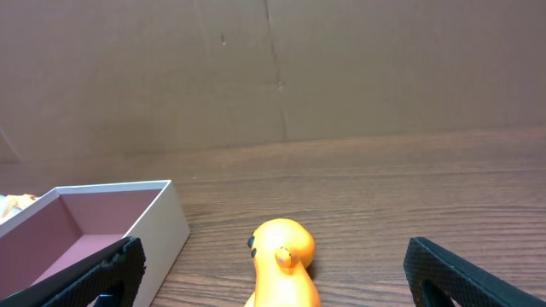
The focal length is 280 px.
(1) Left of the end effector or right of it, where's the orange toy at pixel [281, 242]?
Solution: right
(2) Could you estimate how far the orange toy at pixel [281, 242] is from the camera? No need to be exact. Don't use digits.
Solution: two hundred seventy-seven millimetres
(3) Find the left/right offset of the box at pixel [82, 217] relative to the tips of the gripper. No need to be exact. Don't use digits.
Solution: two hundred eighty-two millimetres to the left
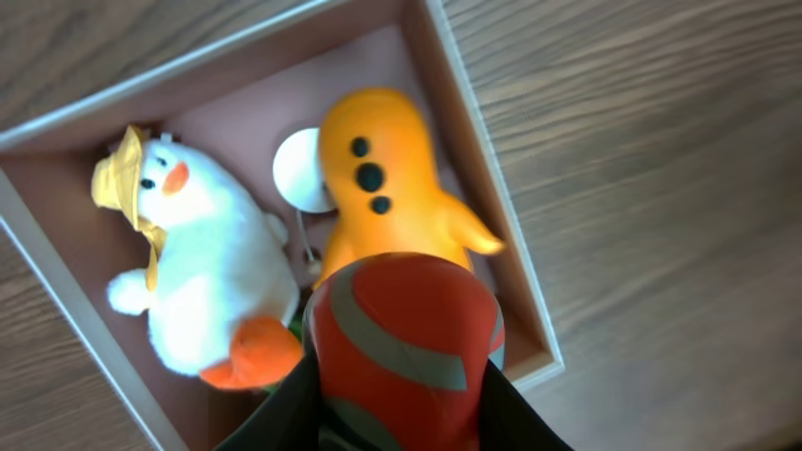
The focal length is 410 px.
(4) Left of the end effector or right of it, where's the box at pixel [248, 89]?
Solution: left
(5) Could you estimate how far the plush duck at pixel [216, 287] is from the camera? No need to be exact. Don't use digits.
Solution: one hundred ninety-six millimetres
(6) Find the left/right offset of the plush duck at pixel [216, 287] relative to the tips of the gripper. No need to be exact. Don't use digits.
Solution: eighty-nine millimetres to the left
